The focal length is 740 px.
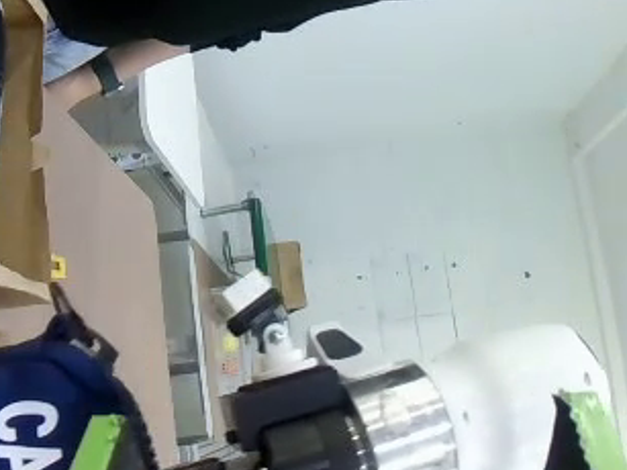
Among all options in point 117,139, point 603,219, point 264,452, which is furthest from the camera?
point 603,219

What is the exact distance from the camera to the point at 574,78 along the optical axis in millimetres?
3517

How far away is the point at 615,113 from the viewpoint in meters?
3.381

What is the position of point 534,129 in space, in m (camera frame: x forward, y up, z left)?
(3.889, 0.571, -1.199)

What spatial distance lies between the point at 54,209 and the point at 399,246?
3.102m

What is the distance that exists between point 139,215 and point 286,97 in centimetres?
249.7

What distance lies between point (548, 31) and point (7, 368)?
3197mm

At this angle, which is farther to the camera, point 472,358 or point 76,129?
point 76,129

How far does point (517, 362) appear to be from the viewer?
433 mm

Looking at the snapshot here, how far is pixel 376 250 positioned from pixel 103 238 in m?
2.924

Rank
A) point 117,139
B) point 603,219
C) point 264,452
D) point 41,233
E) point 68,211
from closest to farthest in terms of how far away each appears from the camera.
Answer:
point 264,452
point 41,233
point 68,211
point 117,139
point 603,219

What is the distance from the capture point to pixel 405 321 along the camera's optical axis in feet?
12.057

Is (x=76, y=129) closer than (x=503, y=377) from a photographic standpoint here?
No

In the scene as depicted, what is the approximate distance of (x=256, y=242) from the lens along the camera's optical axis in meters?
2.252

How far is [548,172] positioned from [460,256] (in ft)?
2.218

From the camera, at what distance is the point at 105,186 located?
0.952 meters

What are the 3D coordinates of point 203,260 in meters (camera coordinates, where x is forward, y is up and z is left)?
(2.176, -0.076, 0.326)

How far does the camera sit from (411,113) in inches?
146.85

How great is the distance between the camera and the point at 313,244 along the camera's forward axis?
3.813 metres

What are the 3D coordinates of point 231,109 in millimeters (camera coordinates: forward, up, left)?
(3594, 615, 403)

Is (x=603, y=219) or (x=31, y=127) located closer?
(x=31, y=127)

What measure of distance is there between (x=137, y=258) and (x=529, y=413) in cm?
76.1

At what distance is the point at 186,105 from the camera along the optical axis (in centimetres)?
176.6
